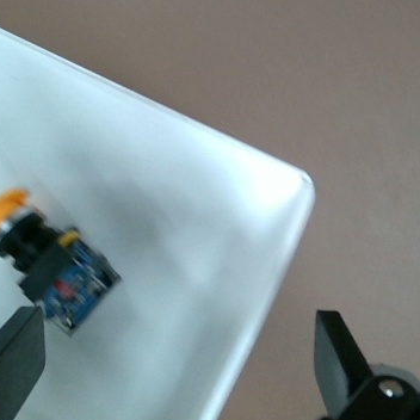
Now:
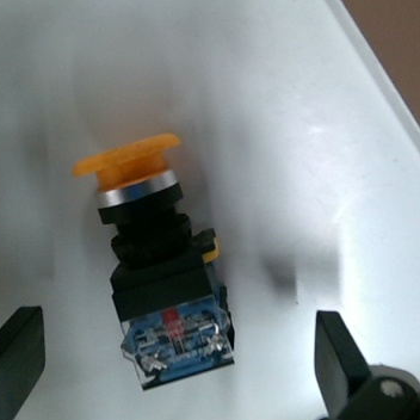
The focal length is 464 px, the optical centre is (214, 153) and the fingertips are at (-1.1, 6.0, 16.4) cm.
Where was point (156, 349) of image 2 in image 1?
[63, 308]
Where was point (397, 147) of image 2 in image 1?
[141, 113]
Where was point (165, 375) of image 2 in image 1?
[76, 321]
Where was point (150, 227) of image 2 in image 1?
[26, 243]
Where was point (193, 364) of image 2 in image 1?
[89, 305]
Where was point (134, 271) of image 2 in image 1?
[28, 273]
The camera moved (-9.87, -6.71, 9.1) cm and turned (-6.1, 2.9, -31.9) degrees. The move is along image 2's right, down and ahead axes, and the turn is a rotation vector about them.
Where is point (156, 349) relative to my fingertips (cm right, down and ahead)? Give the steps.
Match in image 1: (63, 308)
Lens distortion: small
Without the rotation = (63, 308) rotated by (6.1, -2.9, 31.9) degrees = (-6, 151)
Parallax in y = 151 − 349 = -198 px
Pixels from centre = 151 − 153 = -2 px
Depth = (focal length × move down − pixels from centre × move ahead) ÷ parallax = (464 × (-6.71) − (-2) × 9.1) ÷ (-198) = (-3113.44 − (-18.2)) ÷ (-198) = -3095.24 ÷ (-198) = 15.6 cm
Right of the camera = (x − centre x) × depth ÷ focal length = (156 − 214) × 15.6 ÷ 464 = -1.9 cm
Down from the camera = (y − centre y) × depth ÷ focal length = (349 − 153) × 15.6 ÷ 464 = 6.6 cm
Offset = (right, down, depth) − fingertips = (-1.9, 6.6, 15.6) − (-1.1, 6.0, 16.4) = (-0.8, 0.6, -0.8) cm
Would the fingertips close on that exact spot? yes
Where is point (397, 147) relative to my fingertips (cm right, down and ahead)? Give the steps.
Match in image 1: (141, 113)
Lens distortion: small
Without the rotation = (141, 113) rotated by (6.1, -2.9, 31.9) degrees = (163, 24)
Parallax in x = 163 − 397 = -234 px
Pixels from centre = 163 − 214 = -51 px
Depth = (focal length × move right − pixels from centre × move ahead) ÷ parallax = (464 × (-9.87) − (-51) × 9.1) ÷ (-234) = (-4579.68 − (-464.1)) ÷ (-234) = -4115.58 ÷ (-234) = 17.6 cm
Right of the camera = (x − centre x) × depth ÷ focal length = (397 − 214) × 17.6 ÷ 464 = 6.9 cm
Down from the camera = (y − centre y) × depth ÷ focal length = (147 − 153) × 17.6 ÷ 464 = -0.2 cm
Offset = (right, down, depth) − fingertips = (6.9, -0.2, 17.6) − (-1.1, 6.0, 16.4) = (8.0, -6.2, 1.2) cm
Would the fingertips close on that exact spot? no
